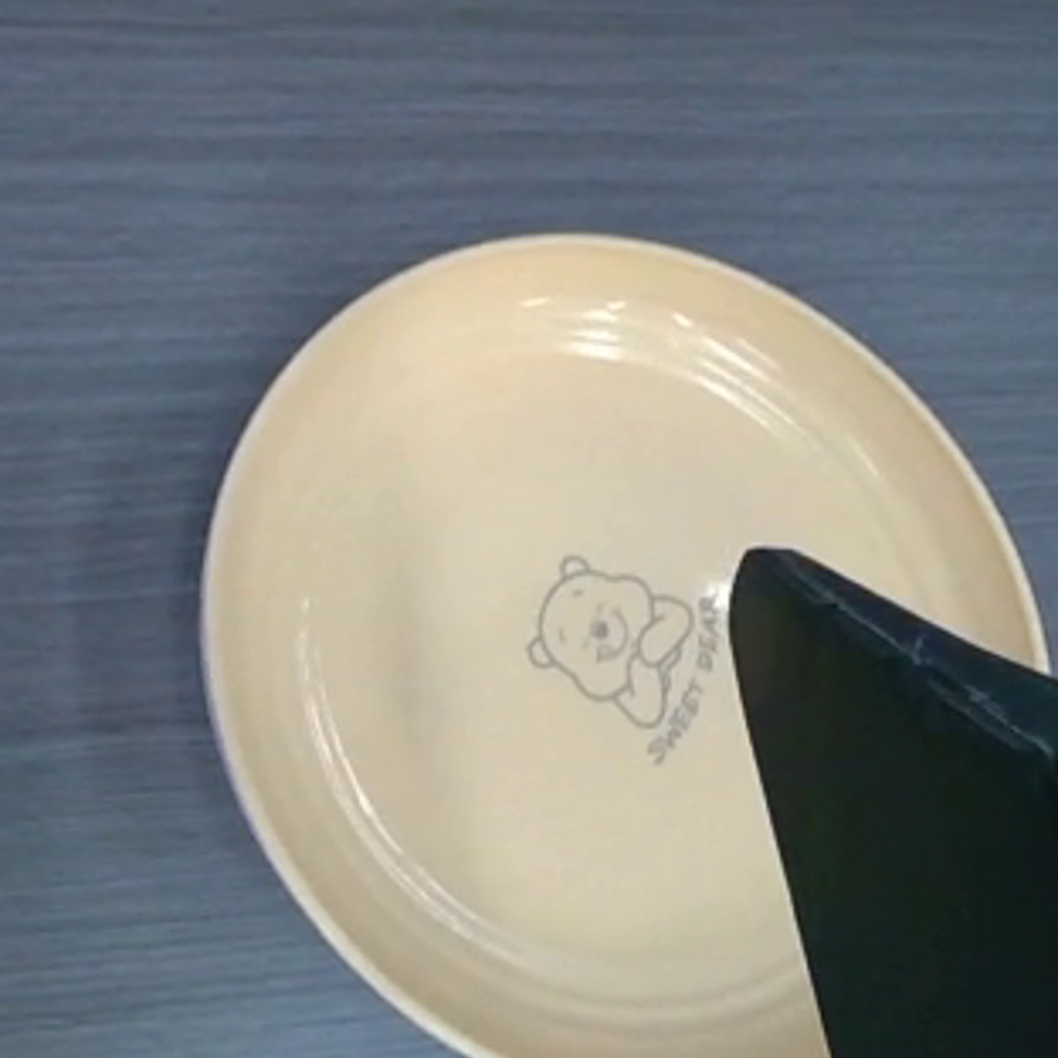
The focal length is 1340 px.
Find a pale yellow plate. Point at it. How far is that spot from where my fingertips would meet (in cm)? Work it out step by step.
Where the fingertips would meet: pixel (346, 577), depth ≈ 14.9 cm
Pale yellow plate: pixel (496, 493), depth ≈ 33.3 cm
Forward = object depth − fingertip depth = 33.3 − 14.9 = 18.4 cm
Right of the fingertips ≈ 3.3 cm
Down from the fingertips ≈ 0.1 cm
Distance = √(forward² + right² + down²) = √(18.4² + 3.3² + 0.1²) = 18.7 cm
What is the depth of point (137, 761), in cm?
32.2
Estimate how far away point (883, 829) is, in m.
0.11
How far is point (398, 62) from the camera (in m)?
0.39
